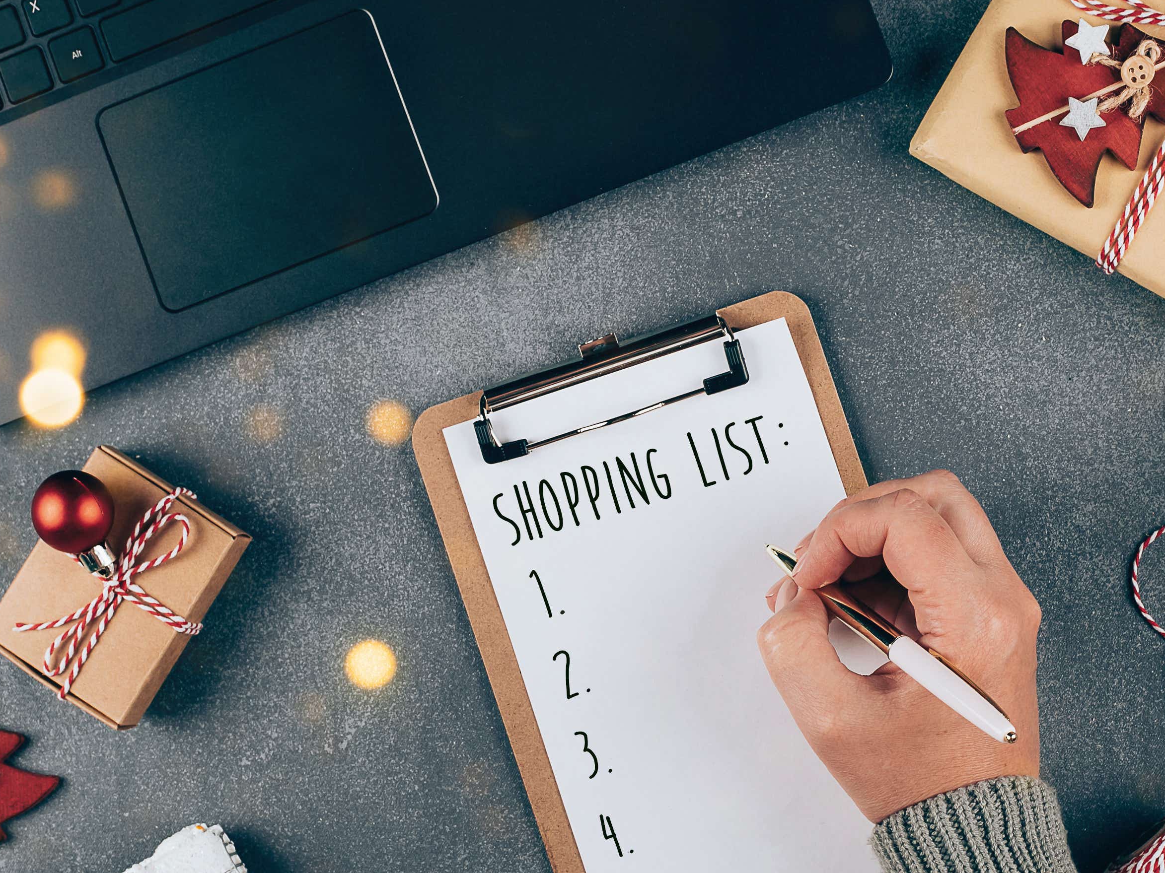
1. Camera-to-wooden clipboard near (526, 715) range in metres? Just the number.
0.487
2. Sanity check: how long is the metal clipboard clip really in metres? Just the number.
0.106
3. Range to the metal clipboard clip in metres? Just the number.
0.486
4. How wide is the kraft gift box with twine bow near (123, 619), for grasping purposes in metres? Just the number.
0.066
